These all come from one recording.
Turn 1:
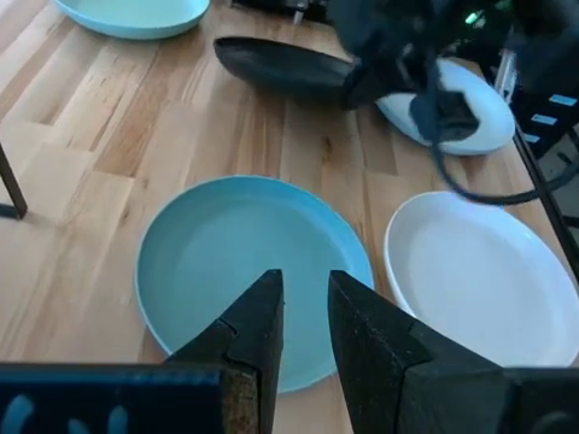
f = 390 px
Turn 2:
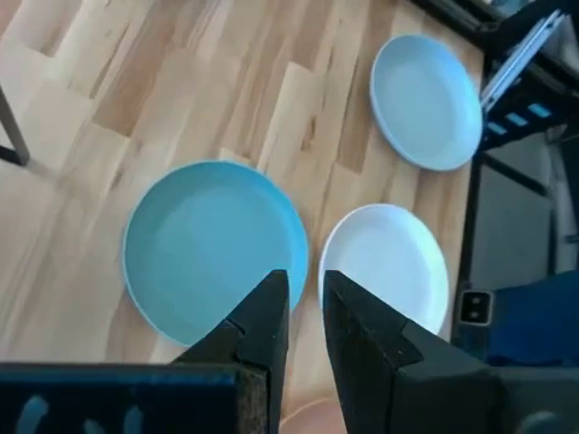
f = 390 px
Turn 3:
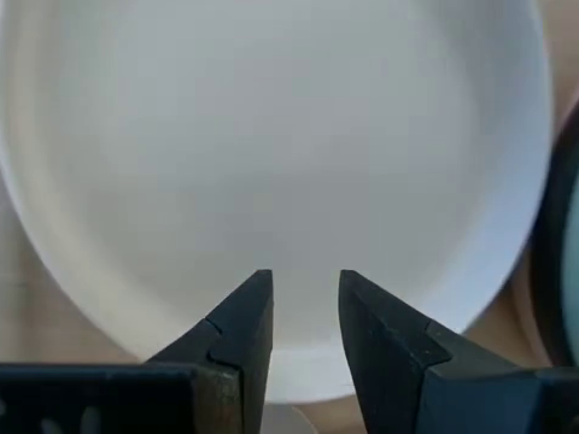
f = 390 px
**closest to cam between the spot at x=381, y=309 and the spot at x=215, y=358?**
the spot at x=215, y=358

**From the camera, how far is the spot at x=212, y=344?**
64 millimetres

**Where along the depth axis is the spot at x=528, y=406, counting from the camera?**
41 millimetres

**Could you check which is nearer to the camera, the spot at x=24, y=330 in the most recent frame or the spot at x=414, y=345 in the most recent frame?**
the spot at x=414, y=345 in the most recent frame

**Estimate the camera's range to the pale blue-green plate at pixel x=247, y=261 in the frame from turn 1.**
326 millimetres

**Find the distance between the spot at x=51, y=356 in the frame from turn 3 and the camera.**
277 millimetres

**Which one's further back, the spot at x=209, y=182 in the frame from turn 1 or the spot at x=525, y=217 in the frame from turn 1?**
the spot at x=525, y=217 in the frame from turn 1

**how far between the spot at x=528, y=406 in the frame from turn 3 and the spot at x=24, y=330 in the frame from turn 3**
320 millimetres

